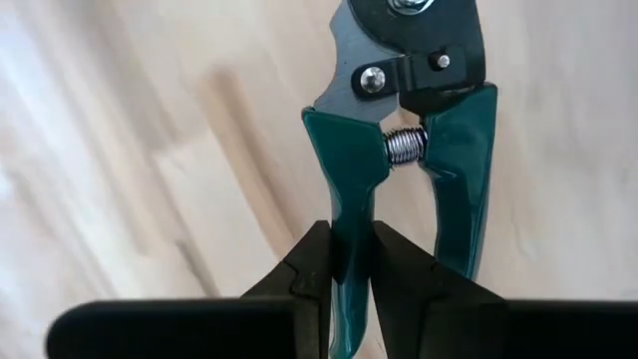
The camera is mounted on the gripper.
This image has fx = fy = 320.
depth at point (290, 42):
16 cm
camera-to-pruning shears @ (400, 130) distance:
9 cm
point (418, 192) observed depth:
17 cm
